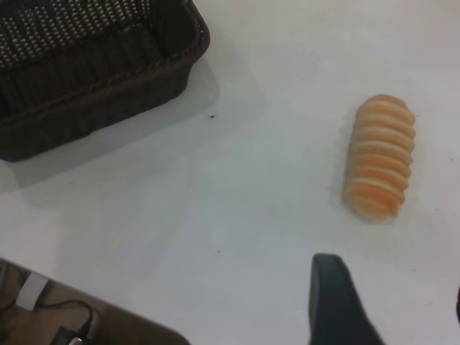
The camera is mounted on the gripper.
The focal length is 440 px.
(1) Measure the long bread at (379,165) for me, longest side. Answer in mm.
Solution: I'd say 141 millimeters.
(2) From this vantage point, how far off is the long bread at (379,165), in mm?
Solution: 436 millimeters from the camera.
